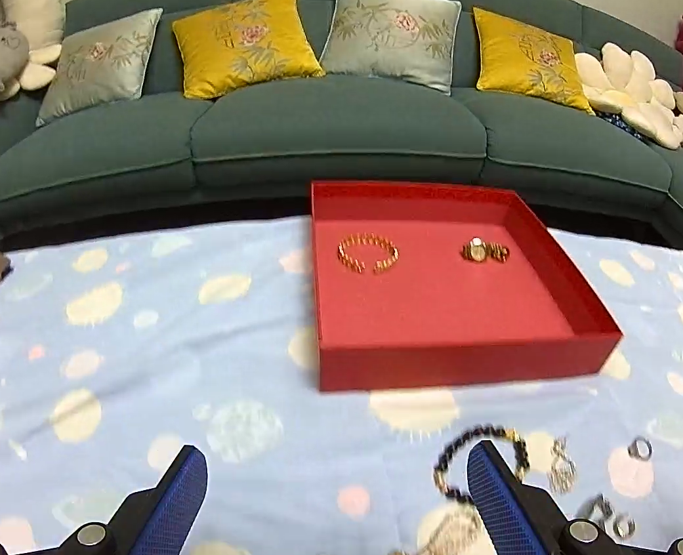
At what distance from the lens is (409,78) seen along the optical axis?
115.5cm

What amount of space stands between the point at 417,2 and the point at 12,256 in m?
1.305

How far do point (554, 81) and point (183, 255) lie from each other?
1302mm

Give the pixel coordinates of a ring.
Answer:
(640, 448)

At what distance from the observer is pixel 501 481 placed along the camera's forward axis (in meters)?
0.084

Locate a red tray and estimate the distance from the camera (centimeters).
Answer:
(468, 358), 25.8 centimeters

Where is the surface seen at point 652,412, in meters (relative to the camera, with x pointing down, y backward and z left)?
(0.102, -0.258, -0.268)

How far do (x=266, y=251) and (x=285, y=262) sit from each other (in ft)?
0.095

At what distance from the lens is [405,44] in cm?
111.4

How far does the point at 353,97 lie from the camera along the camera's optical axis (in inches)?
38.45

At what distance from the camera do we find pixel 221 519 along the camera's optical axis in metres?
0.198

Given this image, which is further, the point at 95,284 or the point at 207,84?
the point at 207,84

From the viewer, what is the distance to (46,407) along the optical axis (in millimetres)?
246

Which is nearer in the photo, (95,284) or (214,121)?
(95,284)

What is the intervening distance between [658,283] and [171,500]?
1.835 ft

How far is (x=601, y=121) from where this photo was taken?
3.514 feet

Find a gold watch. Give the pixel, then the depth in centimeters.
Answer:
[485, 250], 40.8 centimeters

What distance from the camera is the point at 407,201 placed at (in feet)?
1.469

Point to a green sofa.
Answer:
[337, 128]

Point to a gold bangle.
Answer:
(368,253)

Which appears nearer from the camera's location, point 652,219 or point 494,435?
point 494,435

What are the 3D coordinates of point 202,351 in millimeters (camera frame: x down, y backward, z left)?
(55, -302, 109)

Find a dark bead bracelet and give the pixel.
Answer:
(455, 446)
